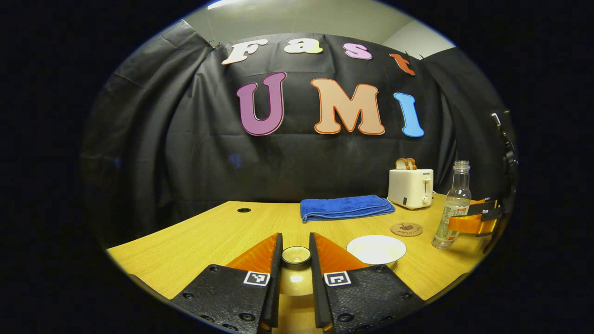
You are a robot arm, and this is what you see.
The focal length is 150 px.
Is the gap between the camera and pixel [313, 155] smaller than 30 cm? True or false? false
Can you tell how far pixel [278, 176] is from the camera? approx. 66.0 cm
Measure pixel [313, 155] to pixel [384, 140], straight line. approx. 35.4 cm
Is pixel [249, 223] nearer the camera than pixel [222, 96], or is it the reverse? pixel [249, 223]
